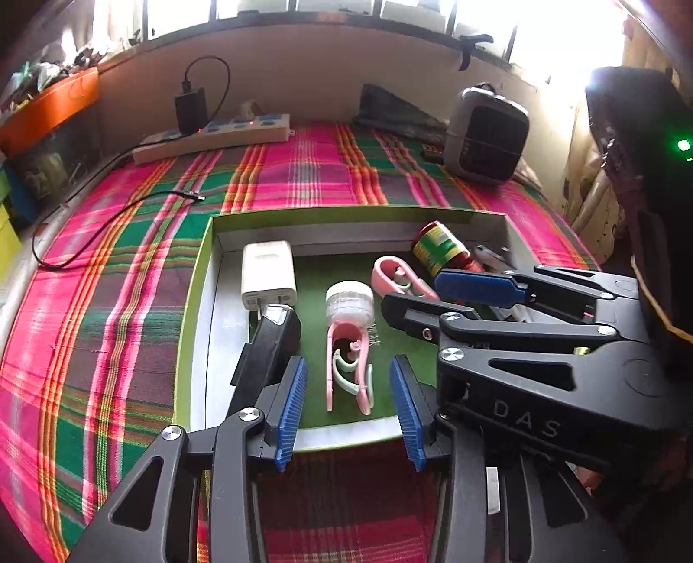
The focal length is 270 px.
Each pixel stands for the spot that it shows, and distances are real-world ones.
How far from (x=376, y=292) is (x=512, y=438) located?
130 mm

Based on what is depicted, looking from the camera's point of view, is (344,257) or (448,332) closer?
(448,332)

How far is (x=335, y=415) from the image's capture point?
12.8cm

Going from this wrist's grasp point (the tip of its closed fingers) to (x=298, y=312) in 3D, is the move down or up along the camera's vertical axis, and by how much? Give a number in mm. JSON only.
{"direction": "up", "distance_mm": 23}

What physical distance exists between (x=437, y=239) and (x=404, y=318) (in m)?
0.083

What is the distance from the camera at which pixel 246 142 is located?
315 millimetres

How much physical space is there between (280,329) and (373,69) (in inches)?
18.09

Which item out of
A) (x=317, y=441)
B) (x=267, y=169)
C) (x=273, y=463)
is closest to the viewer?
(x=273, y=463)

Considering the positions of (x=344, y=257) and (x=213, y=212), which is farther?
(x=213, y=212)

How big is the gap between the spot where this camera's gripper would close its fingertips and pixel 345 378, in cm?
0.9

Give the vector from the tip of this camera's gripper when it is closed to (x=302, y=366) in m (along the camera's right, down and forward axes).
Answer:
(-0.019, -0.004, -0.021)

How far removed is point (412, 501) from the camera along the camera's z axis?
0.103 metres

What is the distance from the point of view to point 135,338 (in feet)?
0.445

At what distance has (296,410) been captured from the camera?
0.309 ft

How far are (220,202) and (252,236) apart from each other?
84 millimetres

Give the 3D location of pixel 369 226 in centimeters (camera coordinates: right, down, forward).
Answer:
(1.7, -5.0, 19.2)

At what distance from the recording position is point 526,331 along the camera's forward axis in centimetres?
7.2

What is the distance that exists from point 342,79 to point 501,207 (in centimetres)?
33.2

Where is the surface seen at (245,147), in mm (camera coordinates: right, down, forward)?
(-141, -204, 313)

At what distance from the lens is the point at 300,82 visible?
1.124ft

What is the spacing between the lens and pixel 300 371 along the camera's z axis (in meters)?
0.108

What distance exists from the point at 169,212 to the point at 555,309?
1.034 ft

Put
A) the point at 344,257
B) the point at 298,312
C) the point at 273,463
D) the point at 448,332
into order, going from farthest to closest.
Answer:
the point at 344,257 → the point at 298,312 → the point at 448,332 → the point at 273,463

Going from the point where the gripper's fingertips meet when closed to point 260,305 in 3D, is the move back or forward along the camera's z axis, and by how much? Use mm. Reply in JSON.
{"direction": "forward", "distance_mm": 22}

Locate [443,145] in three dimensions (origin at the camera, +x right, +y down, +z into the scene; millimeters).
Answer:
(166, -253, 384)

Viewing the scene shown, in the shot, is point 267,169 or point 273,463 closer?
point 273,463

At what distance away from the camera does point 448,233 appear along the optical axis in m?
0.175
